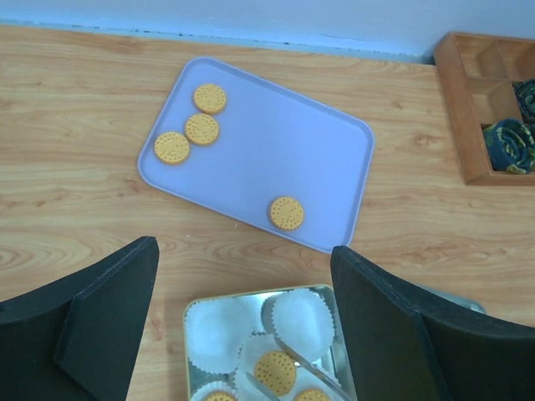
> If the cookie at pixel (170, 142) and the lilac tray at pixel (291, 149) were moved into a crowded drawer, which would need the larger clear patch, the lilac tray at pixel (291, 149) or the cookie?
the lilac tray
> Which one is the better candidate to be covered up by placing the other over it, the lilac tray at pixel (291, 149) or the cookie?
the cookie
